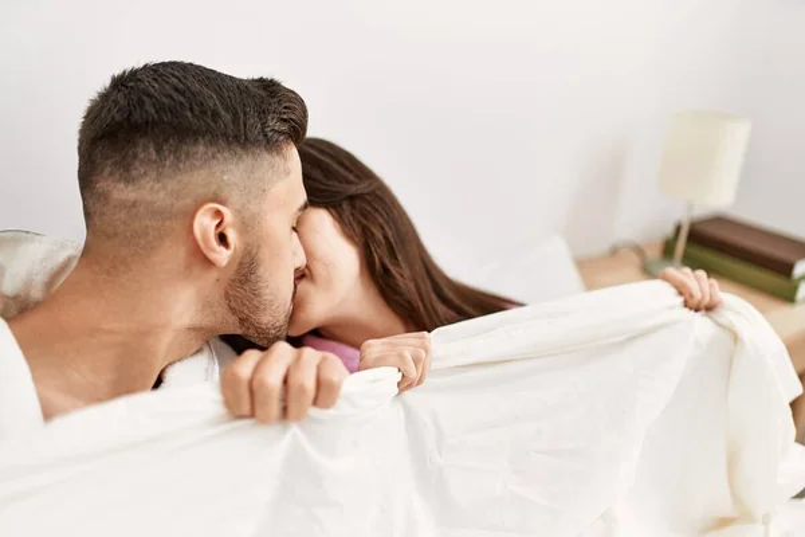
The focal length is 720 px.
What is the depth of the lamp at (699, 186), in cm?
168.2
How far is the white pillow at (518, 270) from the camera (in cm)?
153.3
